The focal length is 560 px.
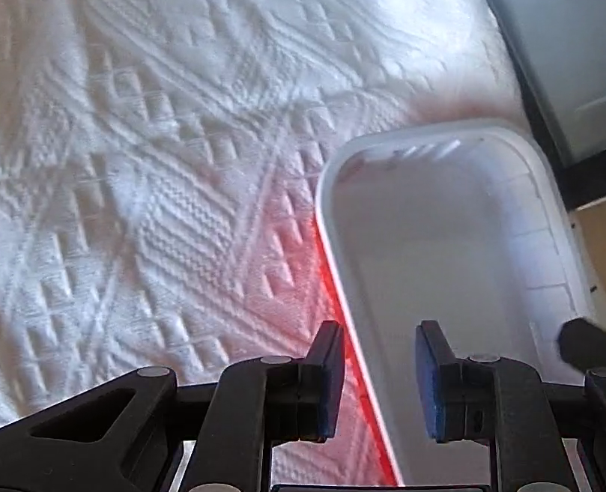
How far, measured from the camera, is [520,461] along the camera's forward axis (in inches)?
2.63

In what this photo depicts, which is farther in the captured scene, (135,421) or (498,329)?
(498,329)

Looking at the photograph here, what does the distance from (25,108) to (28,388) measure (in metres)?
0.102

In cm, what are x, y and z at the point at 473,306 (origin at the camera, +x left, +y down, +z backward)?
(-7.6, 2.8, -24.3)

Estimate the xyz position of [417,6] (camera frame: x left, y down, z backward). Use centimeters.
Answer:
(-5.4, -11.7, -25.2)

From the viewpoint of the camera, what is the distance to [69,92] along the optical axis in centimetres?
20.0

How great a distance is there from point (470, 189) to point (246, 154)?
0.339 feet

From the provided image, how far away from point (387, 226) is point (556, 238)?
81 millimetres

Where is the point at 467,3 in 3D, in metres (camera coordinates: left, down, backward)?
(-0.075, -0.114, -0.236)

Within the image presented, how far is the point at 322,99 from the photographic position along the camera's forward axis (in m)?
0.239

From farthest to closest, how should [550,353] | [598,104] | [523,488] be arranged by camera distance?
[550,353] → [598,104] → [523,488]

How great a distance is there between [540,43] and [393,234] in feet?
0.371

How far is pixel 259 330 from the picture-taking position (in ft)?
0.684

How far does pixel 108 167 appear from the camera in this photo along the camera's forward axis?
0.201 metres

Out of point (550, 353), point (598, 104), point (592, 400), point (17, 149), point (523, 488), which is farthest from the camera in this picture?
point (550, 353)

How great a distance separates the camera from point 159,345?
0.195m

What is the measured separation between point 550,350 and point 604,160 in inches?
3.67

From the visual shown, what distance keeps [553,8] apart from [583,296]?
0.138 meters

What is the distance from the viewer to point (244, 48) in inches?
9.14

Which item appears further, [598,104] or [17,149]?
[598,104]

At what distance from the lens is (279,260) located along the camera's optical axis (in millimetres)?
218

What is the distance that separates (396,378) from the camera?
22.1 centimetres

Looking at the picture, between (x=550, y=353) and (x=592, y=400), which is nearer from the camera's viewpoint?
(x=592, y=400)
